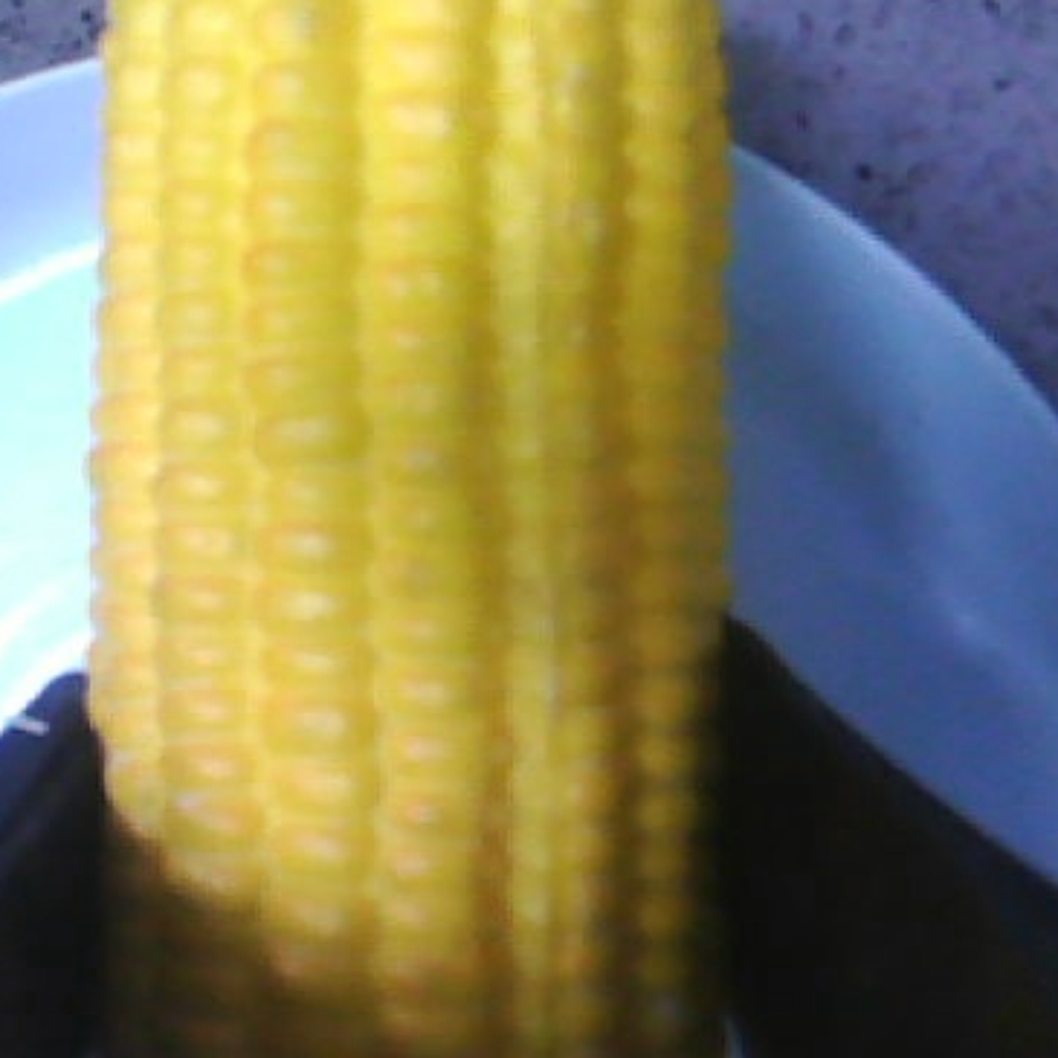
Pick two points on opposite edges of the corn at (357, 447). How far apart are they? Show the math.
True span ≈ 4.6 cm
Opposite edges: (97, 446), (720, 450)
Apparent span = √((720 − 97)² + (450 − 446)²) = 623 px
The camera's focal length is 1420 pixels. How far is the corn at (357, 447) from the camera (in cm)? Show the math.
Distance from the camera = focal length × true span / apparent span = 1420 × 4.6 / 623 = 10.5 cm
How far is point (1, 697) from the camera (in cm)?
15.9
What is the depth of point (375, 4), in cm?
10.1
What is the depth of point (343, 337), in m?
0.097
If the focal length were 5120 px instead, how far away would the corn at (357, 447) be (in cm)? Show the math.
Distance from the camera = focal length × true span / apparent span = 5120 × 4.6 / 623 = 37.8 cm
